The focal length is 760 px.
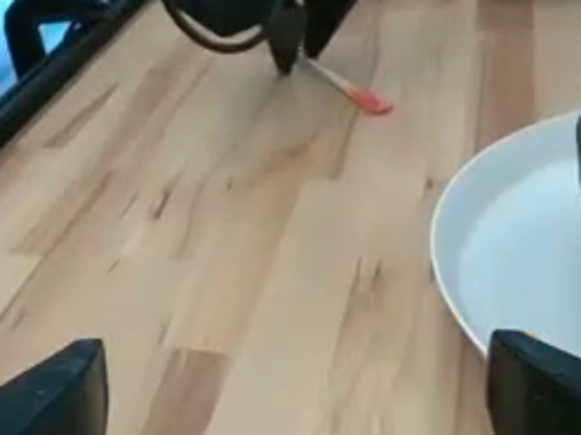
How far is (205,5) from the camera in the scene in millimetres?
482

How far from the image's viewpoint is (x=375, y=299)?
373mm

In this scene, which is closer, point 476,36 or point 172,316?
point 172,316

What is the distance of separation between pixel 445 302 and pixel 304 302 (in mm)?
73

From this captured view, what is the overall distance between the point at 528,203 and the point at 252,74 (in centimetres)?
25.9

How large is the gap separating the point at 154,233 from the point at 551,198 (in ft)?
0.71

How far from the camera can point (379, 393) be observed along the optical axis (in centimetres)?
32.6

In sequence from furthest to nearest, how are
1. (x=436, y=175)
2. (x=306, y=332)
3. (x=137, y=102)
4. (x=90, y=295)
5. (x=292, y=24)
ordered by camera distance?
(x=137, y=102), (x=292, y=24), (x=436, y=175), (x=90, y=295), (x=306, y=332)

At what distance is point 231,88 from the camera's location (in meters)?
0.58

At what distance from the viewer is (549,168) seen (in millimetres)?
434

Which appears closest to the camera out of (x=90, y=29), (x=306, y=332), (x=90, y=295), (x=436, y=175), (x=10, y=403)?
(x=10, y=403)

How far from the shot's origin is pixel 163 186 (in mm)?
474

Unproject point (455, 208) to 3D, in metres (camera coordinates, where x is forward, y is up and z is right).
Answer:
(0.399, 0.005, 0.083)

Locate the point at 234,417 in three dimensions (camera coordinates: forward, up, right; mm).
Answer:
(319, -85, -24)

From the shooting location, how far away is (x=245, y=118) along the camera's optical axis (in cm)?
53.5

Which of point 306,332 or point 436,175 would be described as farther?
point 436,175

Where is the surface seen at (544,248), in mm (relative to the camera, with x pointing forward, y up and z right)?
(388, -15, 124)

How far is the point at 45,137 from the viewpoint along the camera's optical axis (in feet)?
1.78

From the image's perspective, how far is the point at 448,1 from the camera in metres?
0.68

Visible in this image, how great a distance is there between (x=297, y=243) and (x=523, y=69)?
0.24 m

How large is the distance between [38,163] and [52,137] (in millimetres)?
37

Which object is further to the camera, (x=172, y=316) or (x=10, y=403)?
(x=172, y=316)

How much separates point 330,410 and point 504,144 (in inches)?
7.50
